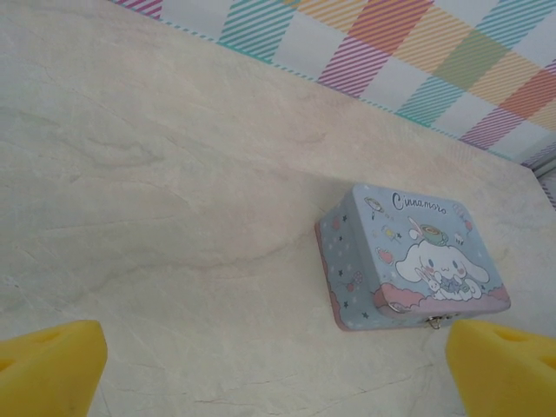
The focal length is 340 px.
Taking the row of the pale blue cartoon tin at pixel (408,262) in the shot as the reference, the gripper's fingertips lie below it.
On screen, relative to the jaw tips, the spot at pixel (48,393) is lower.
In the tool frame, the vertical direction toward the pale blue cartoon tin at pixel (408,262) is down.
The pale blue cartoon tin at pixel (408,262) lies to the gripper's right.
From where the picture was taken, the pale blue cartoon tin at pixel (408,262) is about 0.31 meters away.
